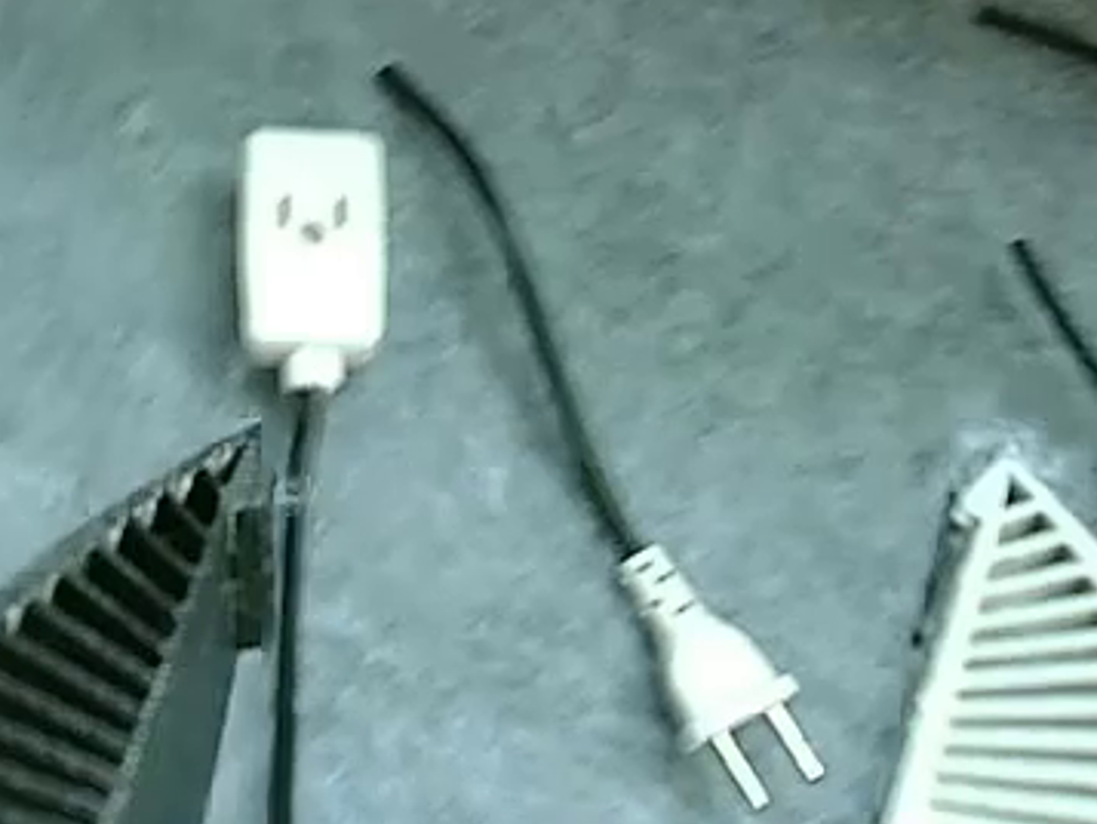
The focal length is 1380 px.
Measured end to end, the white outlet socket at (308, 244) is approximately 2 in.
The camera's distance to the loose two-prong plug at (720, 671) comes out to 11 in.
